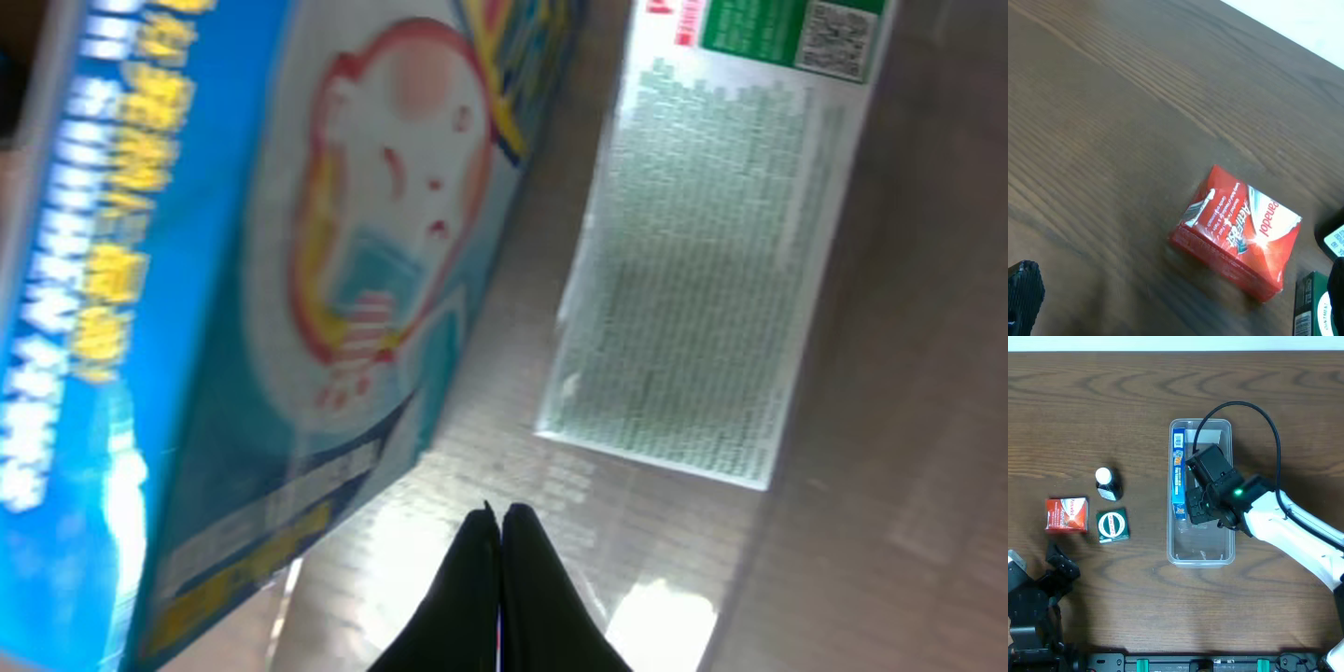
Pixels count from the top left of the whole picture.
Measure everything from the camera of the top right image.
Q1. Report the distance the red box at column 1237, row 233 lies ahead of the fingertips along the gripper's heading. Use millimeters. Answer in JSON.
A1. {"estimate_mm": 105}

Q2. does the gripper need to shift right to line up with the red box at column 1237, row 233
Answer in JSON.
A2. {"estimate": true}

